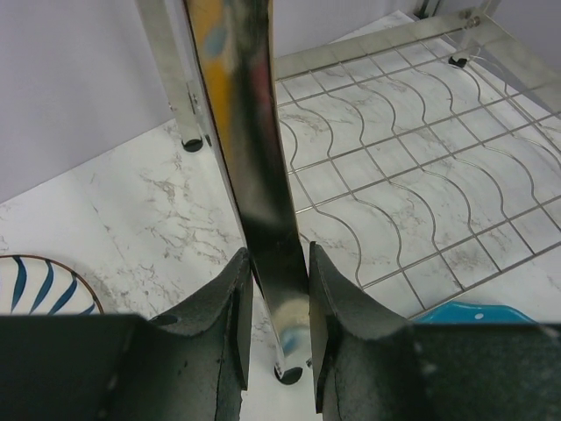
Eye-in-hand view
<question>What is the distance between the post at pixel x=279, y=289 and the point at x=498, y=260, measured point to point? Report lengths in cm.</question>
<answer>29.4 cm</answer>
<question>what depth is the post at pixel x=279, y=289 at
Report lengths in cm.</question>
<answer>13.4 cm</answer>
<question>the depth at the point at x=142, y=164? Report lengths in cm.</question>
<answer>37.7 cm</answer>
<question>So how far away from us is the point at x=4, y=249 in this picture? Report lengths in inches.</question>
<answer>12.8 in</answer>
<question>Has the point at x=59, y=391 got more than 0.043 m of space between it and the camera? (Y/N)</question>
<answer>N</answer>
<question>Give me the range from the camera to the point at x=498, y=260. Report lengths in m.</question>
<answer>0.336 m</answer>
